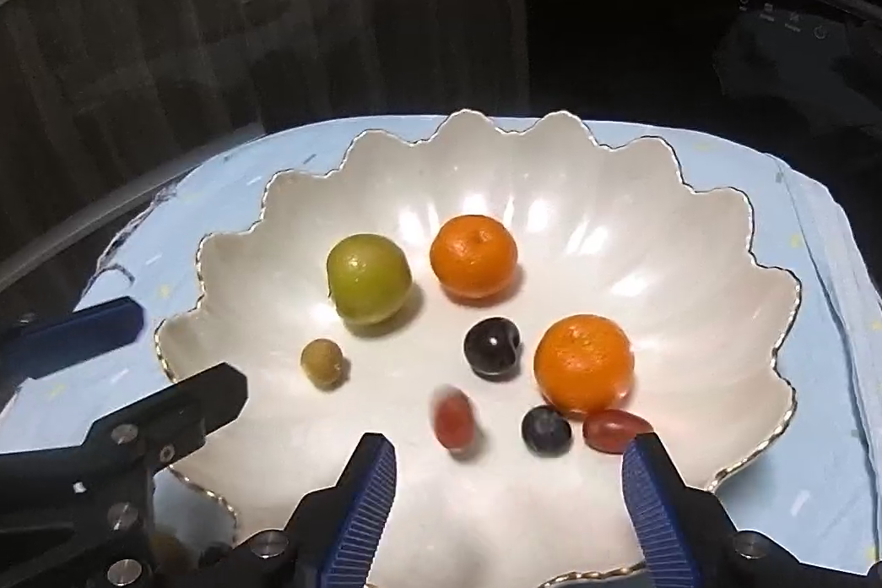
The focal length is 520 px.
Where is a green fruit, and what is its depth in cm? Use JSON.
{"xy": [367, 268], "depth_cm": 25.1}
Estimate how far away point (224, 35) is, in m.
0.50
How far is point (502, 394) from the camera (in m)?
0.24
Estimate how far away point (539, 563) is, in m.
0.16
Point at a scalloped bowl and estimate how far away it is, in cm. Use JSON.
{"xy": [611, 230], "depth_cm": 28.8}
